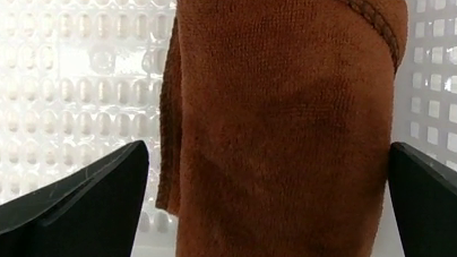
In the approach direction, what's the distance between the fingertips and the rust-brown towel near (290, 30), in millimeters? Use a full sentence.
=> The axial distance from the jaws to the rust-brown towel near (290, 30) is 17 mm.
